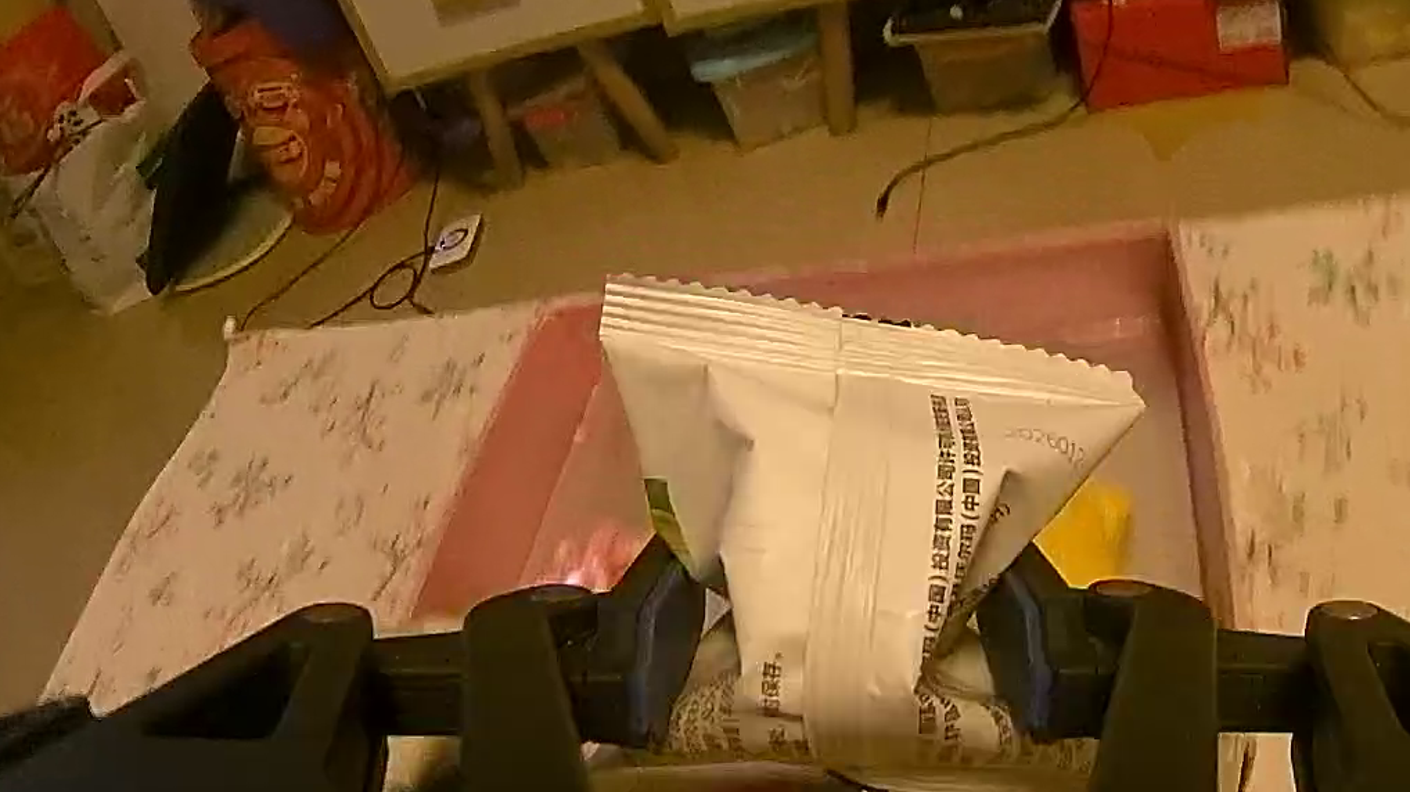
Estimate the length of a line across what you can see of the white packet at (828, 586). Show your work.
True span ≈ 5.4 cm
Edges: (796, 755), (879, 323)
Span in the image = √((879 − 796)² + (755 − 323)²) = 440 px
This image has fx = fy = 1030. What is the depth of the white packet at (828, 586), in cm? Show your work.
Depth = focal length × true span / span in the image = 1030 × 5.4 / 440 = 12.6 cm
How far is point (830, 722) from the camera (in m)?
0.113
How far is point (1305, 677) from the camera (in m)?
0.086
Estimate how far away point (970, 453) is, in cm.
11.7
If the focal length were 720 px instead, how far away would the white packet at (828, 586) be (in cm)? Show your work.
Depth = focal length × true span / span in the image = 720 × 5.4 / 440 = 8.8 cm
